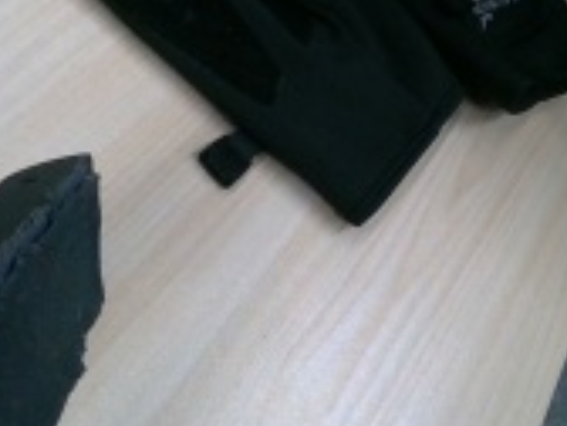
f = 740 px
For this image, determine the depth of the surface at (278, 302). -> 0.217 metres
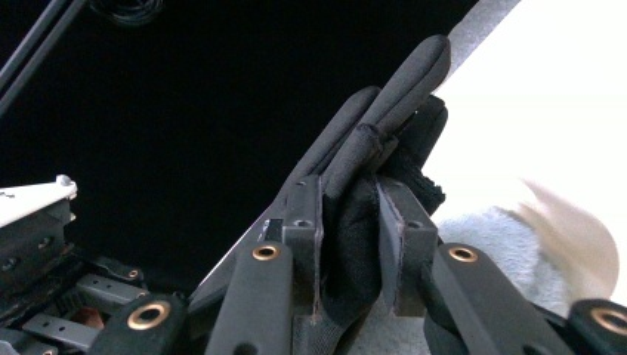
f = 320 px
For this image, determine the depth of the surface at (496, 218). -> 0.207 metres
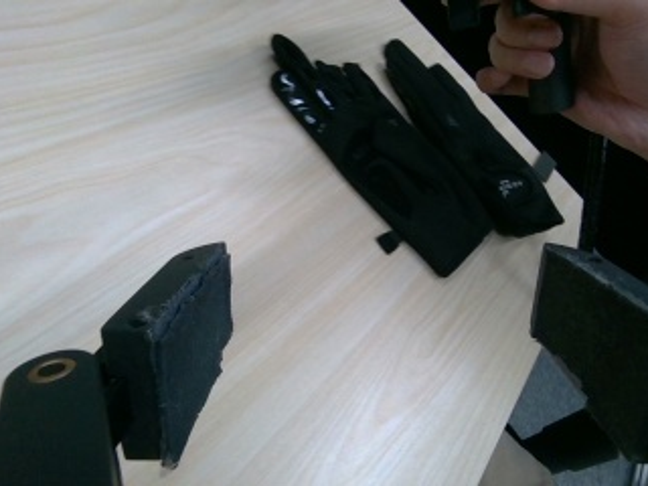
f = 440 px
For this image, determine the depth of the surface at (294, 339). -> 0.240 metres
